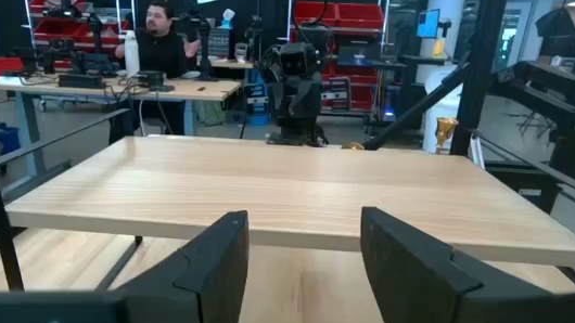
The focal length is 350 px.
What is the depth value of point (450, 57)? 357.0 cm
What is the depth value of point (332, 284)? 41.2 cm
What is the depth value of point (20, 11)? 389.8 cm
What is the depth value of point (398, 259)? 8.1 cm
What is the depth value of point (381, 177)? 34.6 cm
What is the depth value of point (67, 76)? 201.2 cm
